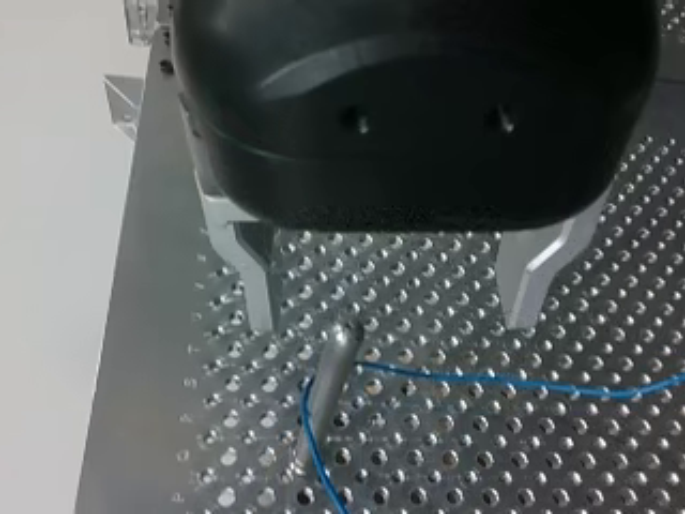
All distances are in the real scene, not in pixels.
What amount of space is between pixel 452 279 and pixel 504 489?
0.13 meters

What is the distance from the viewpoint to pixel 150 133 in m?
0.44

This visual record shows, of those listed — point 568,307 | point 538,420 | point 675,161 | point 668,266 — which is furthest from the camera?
point 675,161

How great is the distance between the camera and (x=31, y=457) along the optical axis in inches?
12.74

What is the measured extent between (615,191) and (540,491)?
0.768ft

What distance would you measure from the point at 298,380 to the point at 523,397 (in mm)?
133

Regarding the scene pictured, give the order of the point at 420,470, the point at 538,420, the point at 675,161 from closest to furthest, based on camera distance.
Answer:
the point at 420,470
the point at 538,420
the point at 675,161

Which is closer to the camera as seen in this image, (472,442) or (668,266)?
(472,442)

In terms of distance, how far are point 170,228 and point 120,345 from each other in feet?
0.27

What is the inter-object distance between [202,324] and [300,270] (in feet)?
0.23

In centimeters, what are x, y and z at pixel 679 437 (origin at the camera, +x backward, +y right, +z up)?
(-38.2, 19.9, -10.7)

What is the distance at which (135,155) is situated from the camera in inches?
16.92

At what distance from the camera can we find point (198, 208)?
0.42 metres

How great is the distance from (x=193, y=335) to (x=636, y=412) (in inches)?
10.45

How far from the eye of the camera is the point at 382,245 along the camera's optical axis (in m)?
0.42

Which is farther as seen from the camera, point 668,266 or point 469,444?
point 668,266

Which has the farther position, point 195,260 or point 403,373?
point 195,260

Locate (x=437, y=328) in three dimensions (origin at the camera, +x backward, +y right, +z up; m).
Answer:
(-0.399, 0.059, -0.044)

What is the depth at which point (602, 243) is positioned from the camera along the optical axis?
1.489ft

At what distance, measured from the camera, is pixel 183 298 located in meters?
0.38

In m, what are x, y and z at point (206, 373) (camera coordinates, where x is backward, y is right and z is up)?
(-0.359, -0.075, -0.065)

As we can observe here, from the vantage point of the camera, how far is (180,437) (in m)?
0.34

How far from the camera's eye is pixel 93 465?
1.068ft
